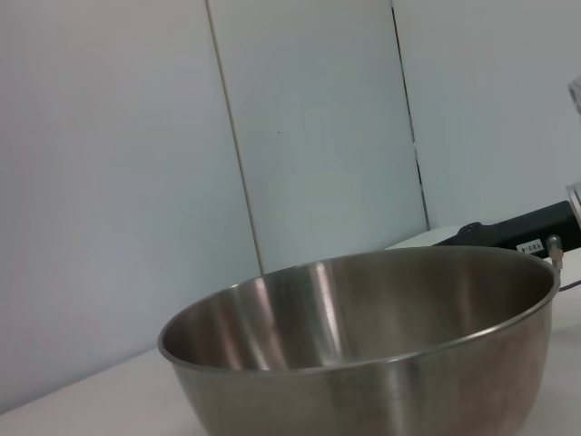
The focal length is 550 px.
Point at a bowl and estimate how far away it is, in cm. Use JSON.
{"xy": [363, 364], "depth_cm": 19.9}
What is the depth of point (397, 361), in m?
0.200
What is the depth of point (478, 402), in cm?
21.4
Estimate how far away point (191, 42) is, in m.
0.614
